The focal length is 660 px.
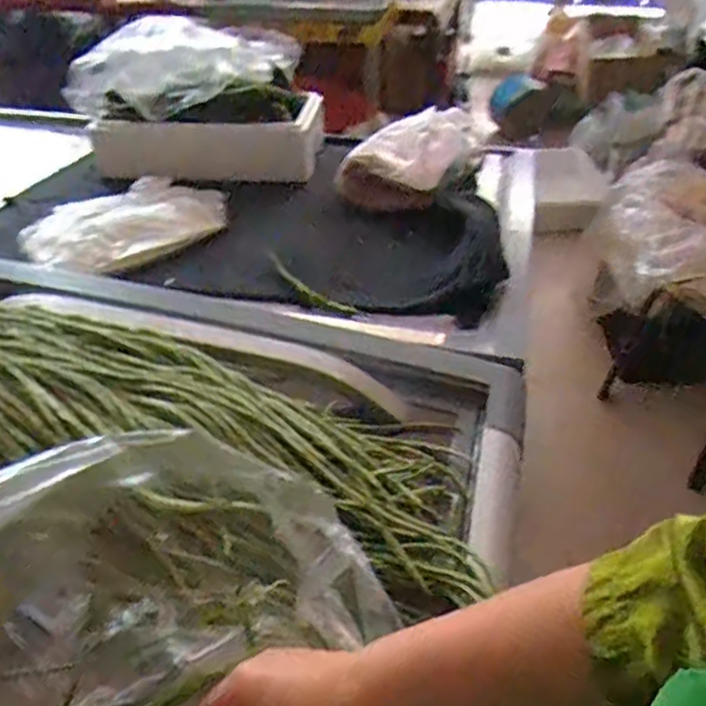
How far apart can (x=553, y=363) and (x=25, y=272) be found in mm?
1640

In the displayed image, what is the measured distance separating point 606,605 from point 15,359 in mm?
552

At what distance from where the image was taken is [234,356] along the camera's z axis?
27.92 inches

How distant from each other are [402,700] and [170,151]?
3.664ft

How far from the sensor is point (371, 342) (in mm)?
794

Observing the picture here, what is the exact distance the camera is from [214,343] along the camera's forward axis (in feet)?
2.36

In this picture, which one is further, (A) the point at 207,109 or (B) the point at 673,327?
(B) the point at 673,327

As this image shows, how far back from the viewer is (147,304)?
0.81 metres

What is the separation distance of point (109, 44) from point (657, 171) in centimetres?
158.0

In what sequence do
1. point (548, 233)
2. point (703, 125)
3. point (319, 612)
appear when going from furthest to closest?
point (548, 233), point (703, 125), point (319, 612)

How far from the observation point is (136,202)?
1.07 metres

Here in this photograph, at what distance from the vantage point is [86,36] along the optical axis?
7.711ft

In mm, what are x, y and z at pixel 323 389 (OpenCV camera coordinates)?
(-33, 40, 726)

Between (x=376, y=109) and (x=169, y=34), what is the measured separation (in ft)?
3.57

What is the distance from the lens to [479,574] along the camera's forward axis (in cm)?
56.9

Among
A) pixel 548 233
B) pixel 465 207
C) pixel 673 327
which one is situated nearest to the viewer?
pixel 465 207

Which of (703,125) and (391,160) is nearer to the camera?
(391,160)

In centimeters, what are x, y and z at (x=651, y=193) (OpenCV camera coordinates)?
(89.5, -47.7, 196.5)

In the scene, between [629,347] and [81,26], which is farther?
[81,26]

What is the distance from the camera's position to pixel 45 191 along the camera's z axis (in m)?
1.24

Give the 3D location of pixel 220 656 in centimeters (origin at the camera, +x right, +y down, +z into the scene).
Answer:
(-9.6, 22.0, 47.5)

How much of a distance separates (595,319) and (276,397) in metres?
1.72

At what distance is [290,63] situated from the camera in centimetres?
134.6
